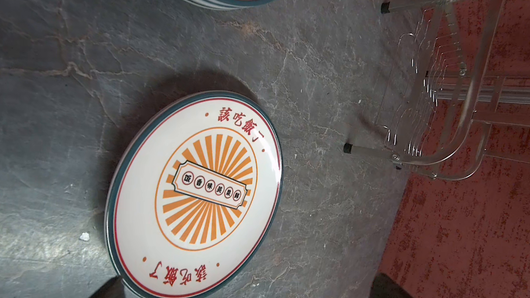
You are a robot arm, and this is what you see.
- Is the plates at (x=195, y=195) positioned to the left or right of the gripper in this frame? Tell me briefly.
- Compared with the jaws, the plates at (x=195, y=195) is off to the left.
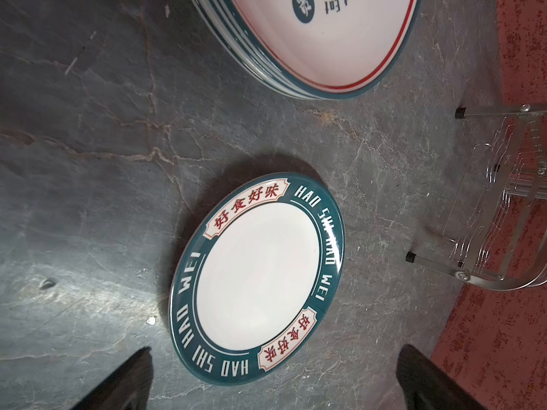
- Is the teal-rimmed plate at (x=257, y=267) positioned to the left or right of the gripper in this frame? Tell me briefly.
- Compared with the jaws, the teal-rimmed plate at (x=257, y=267) is off to the left.
